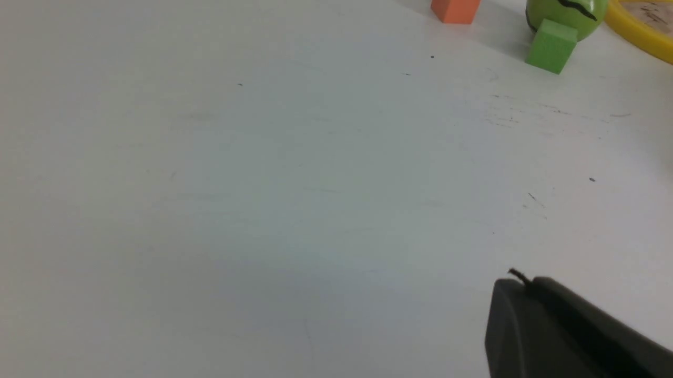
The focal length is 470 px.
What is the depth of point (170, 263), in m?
0.230
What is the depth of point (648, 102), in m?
0.469
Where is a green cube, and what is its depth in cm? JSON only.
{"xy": [554, 41], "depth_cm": 45.5}
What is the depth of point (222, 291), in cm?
22.4
